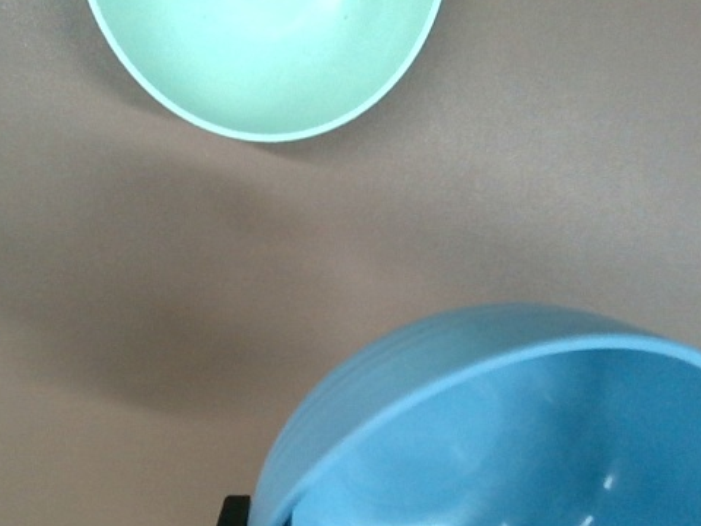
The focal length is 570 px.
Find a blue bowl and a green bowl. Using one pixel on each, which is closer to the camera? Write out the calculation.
Blue bowl: at (542, 462), depth ≈ 19.0 cm
Green bowl: at (269, 60), depth ≈ 25.1 cm
Compare the depths: 19.0 < 25.1
Answer: blue bowl
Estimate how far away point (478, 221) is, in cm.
30.5
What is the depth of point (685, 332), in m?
0.344
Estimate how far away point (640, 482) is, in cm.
17.4
